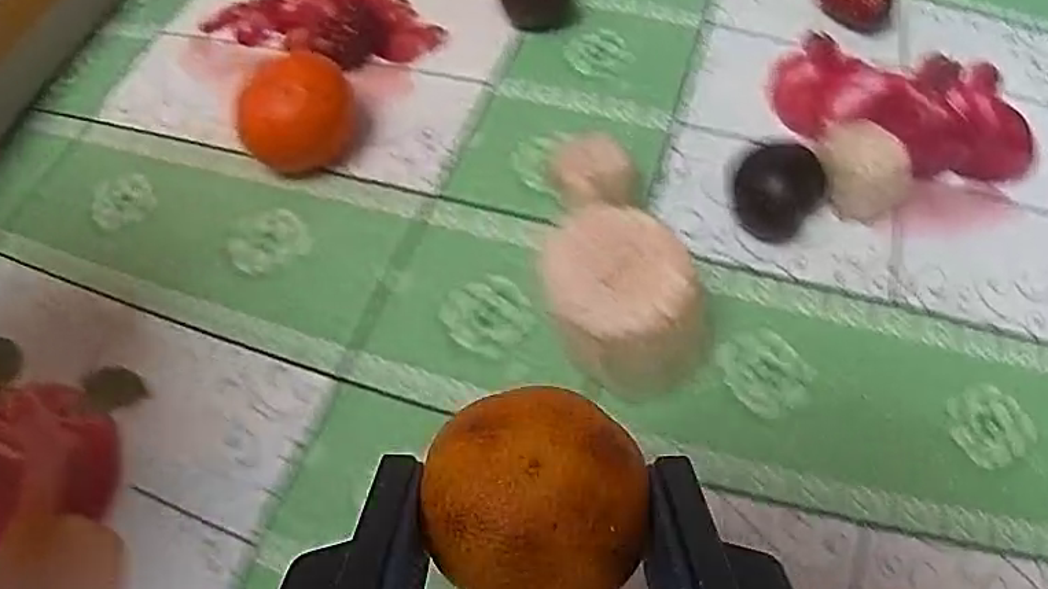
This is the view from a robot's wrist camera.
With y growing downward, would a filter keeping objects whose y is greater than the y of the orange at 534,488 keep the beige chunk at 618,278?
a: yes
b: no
b
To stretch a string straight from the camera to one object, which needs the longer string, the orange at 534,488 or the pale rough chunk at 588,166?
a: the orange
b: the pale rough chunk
b
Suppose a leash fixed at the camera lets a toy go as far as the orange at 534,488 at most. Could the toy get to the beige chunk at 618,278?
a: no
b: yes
a
